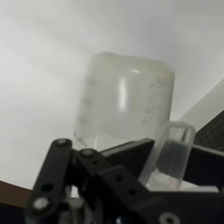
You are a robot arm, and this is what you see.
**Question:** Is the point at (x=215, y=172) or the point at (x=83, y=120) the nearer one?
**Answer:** the point at (x=215, y=172)

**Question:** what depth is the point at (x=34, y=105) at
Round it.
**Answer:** roughly 35 centimeters

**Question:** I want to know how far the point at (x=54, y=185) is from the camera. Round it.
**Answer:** roughly 9 centimeters

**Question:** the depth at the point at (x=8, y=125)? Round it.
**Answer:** roughly 37 centimeters

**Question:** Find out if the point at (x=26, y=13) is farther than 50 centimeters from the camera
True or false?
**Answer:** false

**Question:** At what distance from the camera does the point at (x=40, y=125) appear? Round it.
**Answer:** roughly 38 centimeters

